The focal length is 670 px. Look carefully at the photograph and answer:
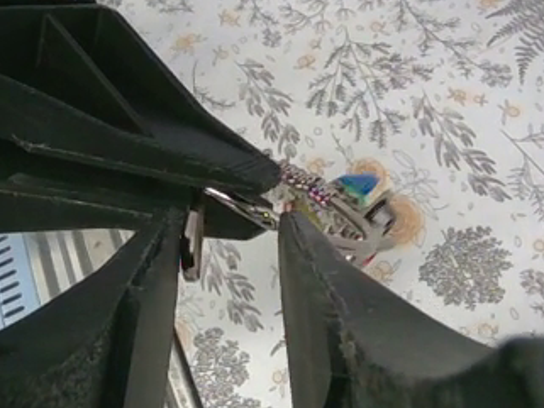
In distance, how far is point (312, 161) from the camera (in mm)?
531

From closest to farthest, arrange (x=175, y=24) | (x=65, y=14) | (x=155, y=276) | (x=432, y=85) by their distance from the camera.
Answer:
(x=155, y=276) < (x=65, y=14) < (x=432, y=85) < (x=175, y=24)

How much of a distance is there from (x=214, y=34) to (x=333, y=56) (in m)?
0.113

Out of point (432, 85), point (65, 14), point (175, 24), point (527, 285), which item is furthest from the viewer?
point (175, 24)

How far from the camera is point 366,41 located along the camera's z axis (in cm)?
56.2

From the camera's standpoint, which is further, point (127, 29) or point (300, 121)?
point (300, 121)

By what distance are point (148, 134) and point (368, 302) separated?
93 mm

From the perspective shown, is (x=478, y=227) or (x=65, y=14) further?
(x=478, y=227)

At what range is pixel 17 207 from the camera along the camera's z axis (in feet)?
0.527

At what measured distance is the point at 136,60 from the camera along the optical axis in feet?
0.633

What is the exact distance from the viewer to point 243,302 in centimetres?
49.9

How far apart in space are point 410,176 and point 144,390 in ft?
1.444

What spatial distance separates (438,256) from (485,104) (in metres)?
0.130

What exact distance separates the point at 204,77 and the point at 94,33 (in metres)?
0.389

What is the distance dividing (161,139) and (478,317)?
35.4 centimetres

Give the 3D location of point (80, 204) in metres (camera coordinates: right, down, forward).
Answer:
(-0.048, 0.000, 0.164)

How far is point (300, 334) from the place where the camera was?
102mm

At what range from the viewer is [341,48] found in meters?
0.565

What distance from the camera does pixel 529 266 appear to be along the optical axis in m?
0.474

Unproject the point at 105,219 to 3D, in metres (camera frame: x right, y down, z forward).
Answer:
(-0.042, 0.004, 0.168)

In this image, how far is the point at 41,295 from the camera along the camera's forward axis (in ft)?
1.730

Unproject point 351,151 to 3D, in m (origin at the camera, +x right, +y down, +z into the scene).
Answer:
(0.062, -0.042, 0.528)
